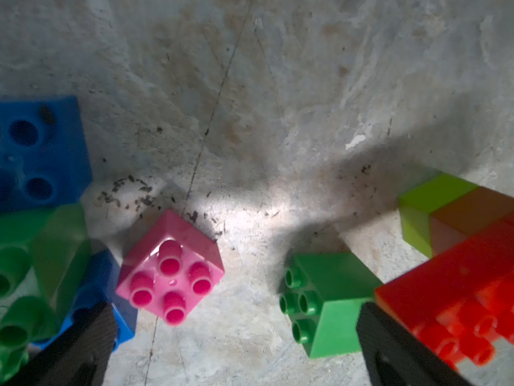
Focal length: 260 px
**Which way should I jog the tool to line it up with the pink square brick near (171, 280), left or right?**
Left

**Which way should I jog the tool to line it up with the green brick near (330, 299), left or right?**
Right

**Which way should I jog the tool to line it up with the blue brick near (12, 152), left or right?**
Left

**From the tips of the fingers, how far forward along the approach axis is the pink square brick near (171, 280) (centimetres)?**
1.4 centimetres

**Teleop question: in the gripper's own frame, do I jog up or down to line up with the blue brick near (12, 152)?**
Up

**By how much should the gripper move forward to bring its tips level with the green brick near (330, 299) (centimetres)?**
1.6 centimetres

